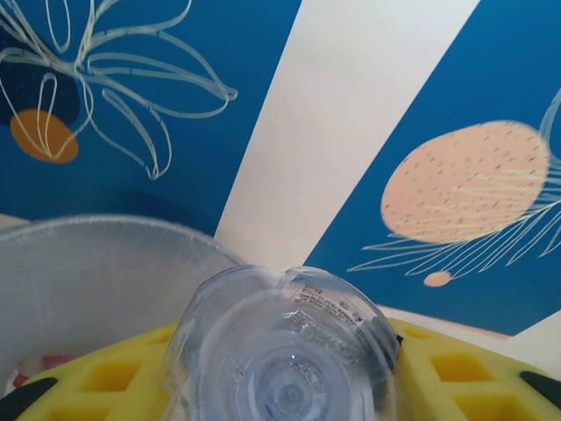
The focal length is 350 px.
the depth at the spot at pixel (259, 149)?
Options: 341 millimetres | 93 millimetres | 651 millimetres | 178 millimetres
341 millimetres
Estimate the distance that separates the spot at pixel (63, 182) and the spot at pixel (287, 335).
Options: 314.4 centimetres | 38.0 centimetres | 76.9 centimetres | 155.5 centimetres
38.0 centimetres
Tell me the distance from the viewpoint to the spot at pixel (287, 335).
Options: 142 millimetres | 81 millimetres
81 millimetres
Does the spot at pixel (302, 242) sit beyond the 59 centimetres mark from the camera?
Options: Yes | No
No
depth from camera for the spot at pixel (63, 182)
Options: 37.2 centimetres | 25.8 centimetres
37.2 centimetres
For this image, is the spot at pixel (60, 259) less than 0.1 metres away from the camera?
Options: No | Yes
No
